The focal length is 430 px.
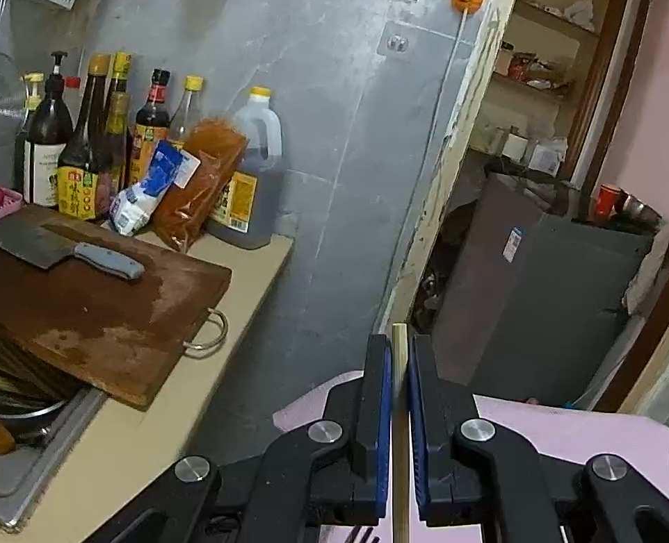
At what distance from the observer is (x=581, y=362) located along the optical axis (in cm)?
125.2

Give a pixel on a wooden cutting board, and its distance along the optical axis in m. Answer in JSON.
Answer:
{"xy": [78, 303], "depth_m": 0.404}

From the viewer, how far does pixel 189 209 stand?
61.6 cm

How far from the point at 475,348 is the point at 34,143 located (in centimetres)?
128.7

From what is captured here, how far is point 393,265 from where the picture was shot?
783 millimetres

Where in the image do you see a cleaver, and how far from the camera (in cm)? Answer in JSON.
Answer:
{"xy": [57, 248], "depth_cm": 47.2}

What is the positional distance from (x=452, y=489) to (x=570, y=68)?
2.23 meters

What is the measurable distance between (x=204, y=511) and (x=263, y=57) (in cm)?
71.6

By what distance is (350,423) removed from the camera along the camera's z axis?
0.264 feet

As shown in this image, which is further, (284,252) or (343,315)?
(343,315)

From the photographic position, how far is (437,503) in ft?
0.21

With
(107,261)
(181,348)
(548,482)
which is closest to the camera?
(548,482)

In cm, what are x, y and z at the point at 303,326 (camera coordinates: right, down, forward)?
(-6.3, 10.9, 85.1)

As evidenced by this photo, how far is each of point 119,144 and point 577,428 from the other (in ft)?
2.61

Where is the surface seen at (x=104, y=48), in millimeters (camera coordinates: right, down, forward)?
(-462, -409, 659)

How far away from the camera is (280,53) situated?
0.64 metres

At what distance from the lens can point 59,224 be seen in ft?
1.75

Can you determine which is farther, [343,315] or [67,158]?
[343,315]

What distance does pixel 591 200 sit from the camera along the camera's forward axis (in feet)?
4.13
